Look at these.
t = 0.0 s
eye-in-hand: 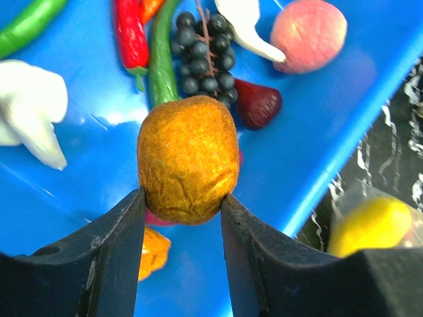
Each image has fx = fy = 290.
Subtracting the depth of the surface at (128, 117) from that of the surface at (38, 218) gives -6.0cm.
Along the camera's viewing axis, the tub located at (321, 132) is 25.2cm out.
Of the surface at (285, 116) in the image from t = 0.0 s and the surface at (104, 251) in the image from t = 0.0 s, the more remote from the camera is the surface at (285, 116) in the image from t = 0.0 s.
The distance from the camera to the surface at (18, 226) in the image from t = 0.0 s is 19.4cm.
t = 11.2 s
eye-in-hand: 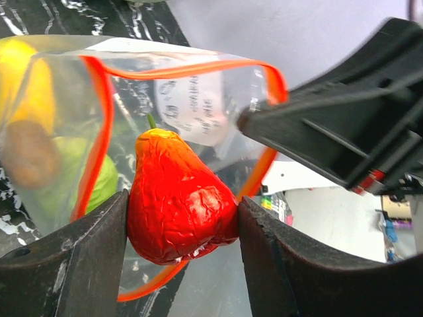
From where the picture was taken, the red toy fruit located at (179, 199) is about 12.3cm away.
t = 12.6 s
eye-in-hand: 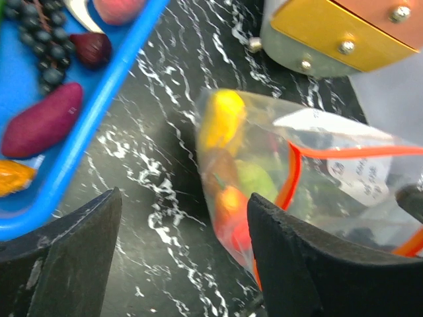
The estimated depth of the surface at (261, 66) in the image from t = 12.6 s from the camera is 53.4cm.
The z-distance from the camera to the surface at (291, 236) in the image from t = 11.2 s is 8.7cm.
